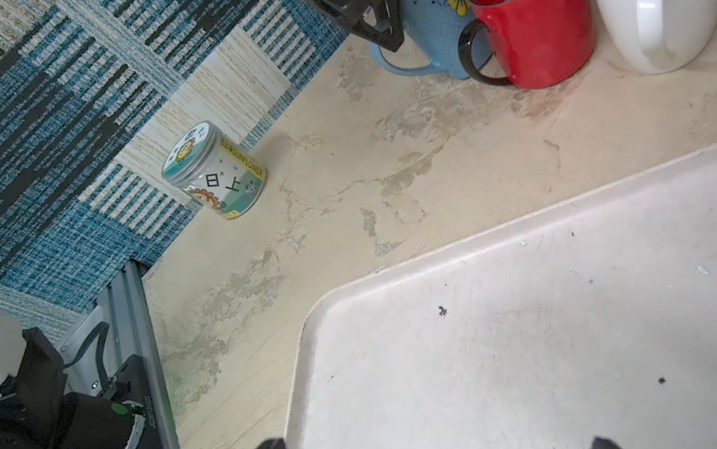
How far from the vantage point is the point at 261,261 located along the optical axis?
47.0 cm

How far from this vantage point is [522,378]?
0.730ft

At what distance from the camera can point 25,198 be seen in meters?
0.622

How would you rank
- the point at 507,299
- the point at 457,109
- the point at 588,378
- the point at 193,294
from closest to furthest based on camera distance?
the point at 588,378 < the point at 507,299 < the point at 457,109 < the point at 193,294

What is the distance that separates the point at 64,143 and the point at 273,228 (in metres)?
0.324

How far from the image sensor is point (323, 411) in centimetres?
30.7

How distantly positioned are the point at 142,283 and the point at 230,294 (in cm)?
21.7

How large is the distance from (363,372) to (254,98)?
0.521m

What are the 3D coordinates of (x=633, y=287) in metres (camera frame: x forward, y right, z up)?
(0.205, 0.157, -0.034)

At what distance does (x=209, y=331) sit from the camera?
18.27 inches

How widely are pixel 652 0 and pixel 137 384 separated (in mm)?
552

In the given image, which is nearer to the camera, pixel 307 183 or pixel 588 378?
pixel 588 378

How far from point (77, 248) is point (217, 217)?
0.223 metres

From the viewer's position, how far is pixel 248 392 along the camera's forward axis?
1.232ft

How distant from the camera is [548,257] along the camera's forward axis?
248 millimetres

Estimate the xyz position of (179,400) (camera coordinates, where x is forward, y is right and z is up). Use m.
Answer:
(0.434, -0.169, -0.163)

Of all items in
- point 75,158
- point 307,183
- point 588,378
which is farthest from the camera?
point 75,158

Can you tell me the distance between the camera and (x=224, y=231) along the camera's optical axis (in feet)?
1.840

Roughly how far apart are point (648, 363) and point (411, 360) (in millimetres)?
149

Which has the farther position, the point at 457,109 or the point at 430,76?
the point at 430,76

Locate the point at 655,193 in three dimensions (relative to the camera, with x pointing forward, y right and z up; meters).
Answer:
(0.221, 0.184, 0.018)

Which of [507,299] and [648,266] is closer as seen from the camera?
[648,266]

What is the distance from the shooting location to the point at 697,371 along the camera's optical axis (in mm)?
168
